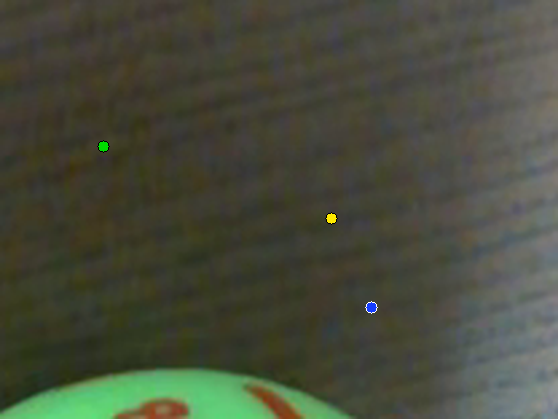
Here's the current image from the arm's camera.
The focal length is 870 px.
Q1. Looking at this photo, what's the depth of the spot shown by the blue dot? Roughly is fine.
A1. approximately 11 centimeters

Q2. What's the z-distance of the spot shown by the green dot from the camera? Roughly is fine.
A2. approximately 10 centimeters

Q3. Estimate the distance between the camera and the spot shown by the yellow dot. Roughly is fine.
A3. approximately 11 centimeters

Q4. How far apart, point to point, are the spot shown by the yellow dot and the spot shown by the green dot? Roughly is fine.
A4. approximately 3 centimeters

